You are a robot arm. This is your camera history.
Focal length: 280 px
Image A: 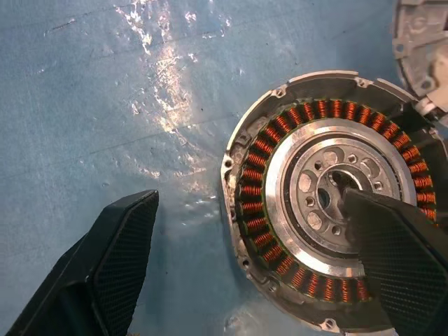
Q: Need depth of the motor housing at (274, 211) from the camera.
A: Looks like 11.2 centimeters.
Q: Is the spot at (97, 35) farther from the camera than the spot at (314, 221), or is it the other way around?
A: The spot at (97, 35) lies farther out.
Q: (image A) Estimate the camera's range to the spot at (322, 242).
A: 10.9 centimeters from the camera.
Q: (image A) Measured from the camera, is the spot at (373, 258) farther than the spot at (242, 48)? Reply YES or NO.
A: NO.
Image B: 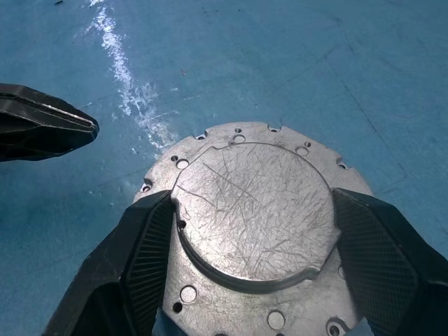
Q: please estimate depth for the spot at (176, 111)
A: 18.8 centimeters.
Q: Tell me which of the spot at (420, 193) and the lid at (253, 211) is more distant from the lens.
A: The spot at (420, 193) sits farther back.
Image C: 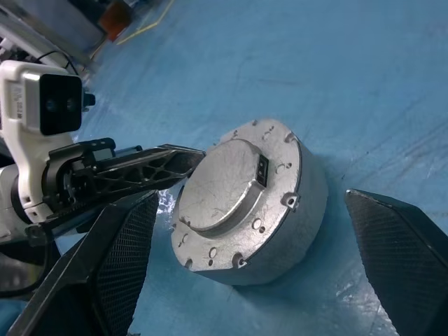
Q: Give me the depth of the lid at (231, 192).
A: It's 13.7 centimeters away.
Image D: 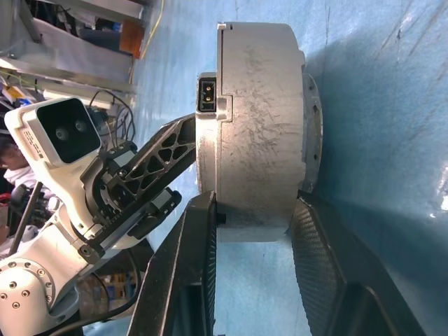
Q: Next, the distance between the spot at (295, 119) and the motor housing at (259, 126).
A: 1.1 centimeters or so.
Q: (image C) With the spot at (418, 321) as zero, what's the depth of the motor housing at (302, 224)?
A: About 6.3 centimeters further away.
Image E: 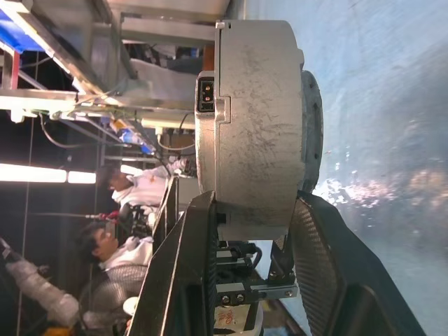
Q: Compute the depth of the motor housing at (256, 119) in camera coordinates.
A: It's about 8.5 centimeters away.
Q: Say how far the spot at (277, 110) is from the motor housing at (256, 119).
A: I get 0.7 centimeters.
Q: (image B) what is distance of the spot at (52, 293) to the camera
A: 12.7 centimeters, roughly.
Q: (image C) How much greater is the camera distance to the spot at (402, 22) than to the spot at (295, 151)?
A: Just about 5.0 centimeters.
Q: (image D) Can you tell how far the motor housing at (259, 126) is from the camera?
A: It's 8.3 centimeters away.
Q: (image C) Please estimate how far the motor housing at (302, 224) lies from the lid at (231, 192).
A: ~3.6 centimeters
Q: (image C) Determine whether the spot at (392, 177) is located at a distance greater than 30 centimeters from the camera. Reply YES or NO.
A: NO.
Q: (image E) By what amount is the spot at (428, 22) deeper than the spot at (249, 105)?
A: Something like 5.3 centimeters.
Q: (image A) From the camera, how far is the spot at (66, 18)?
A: 13.3 centimeters from the camera.
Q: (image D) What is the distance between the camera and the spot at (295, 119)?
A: Its depth is about 8.2 centimeters.
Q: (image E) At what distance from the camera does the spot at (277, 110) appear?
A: Somewhere near 8.5 centimeters.
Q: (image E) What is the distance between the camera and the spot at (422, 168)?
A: About 13.8 centimeters.
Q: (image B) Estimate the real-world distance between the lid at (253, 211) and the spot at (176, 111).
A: Roughly 11.4 centimeters.
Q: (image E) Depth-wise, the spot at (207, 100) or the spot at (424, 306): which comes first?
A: Should be the spot at (207, 100).
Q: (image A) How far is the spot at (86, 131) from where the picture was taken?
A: That's 12.5 centimeters.
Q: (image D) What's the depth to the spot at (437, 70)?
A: It's roughly 8.0 centimeters from the lens.
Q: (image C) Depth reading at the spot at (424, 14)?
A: Its depth is about 17.5 centimeters.
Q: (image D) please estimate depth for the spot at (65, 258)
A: Depth: 21.5 centimeters.
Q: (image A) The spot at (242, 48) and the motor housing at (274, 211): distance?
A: Straight line: 8.4 centimeters.
